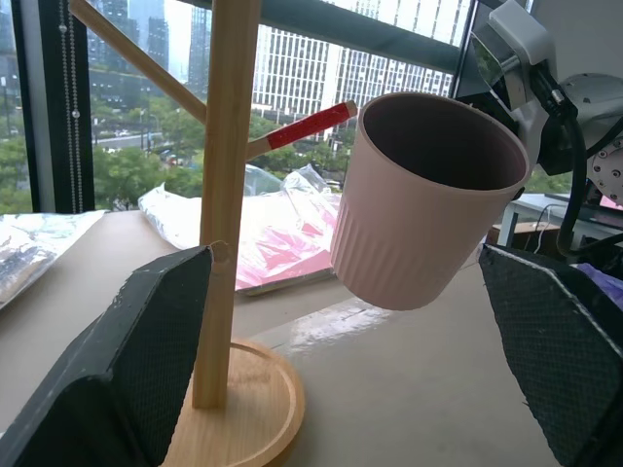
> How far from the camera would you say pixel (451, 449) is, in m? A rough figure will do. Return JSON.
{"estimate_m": 0.26}
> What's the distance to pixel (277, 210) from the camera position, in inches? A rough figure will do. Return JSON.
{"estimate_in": 23}
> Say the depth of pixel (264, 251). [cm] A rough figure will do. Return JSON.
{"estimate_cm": 49}
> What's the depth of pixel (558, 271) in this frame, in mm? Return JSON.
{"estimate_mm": 72}
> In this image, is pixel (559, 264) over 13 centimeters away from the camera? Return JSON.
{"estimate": false}
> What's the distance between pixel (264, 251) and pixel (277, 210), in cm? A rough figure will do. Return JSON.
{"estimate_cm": 12}
